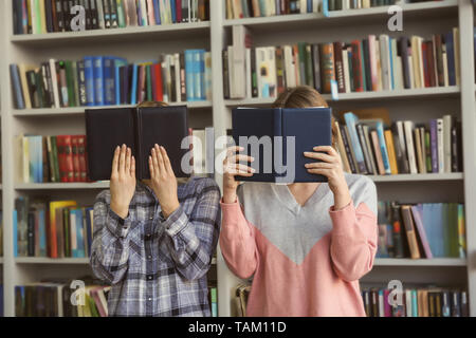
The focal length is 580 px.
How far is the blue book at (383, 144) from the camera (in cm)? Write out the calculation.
Edge pixels: (378, 121), (387, 174)
Physical size ≈ 21.0 cm
Size in the image = √((387 − 378)² + (174 − 121)²) = 54 px
Distance = focal length × physical size ÷ size in the image = 580 × 21.0 ÷ 54 = 225.6 cm
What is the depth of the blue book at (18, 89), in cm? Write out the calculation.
Edge pixels: (13, 63), (19, 109)
Physical size ≈ 20.7 cm
Size in the image = √((19 − 13)² + (109 − 63)²) = 46 px
Distance = focal length × physical size ÷ size in the image = 580 × 20.7 ÷ 46 = 261.0 cm
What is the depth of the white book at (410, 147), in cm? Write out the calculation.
Edge pixels: (408, 120), (413, 173)
Physical size ≈ 20.7 cm
Size in the image = √((413 − 408)² + (173 − 120)²) = 53 px
Distance = focal length × physical size ÷ size in the image = 580 × 20.7 ÷ 53 = 226.5 cm
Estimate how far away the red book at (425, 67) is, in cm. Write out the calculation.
Edge pixels: (424, 41), (427, 87)
Physical size ≈ 17.7 cm
Size in the image = √((427 − 424)² + (87 − 41)²) = 46 px
Distance = focal length × physical size ÷ size in the image = 580 × 17.7 ÷ 46 = 223.2 cm
